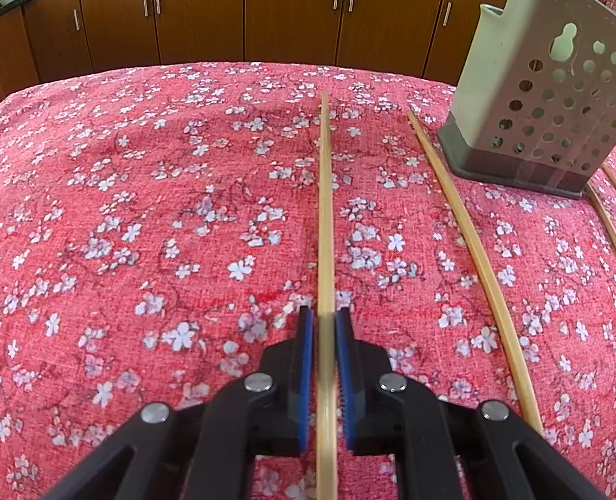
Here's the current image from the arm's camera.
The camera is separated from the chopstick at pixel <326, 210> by 159 mm.
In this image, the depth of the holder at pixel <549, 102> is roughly 142 mm.
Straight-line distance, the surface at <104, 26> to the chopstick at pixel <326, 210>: 1538 mm.
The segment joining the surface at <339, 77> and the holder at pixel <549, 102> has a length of 178 mm.
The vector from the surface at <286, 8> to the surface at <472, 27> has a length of 754 mm.
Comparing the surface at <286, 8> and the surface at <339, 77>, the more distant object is the surface at <286, 8>.
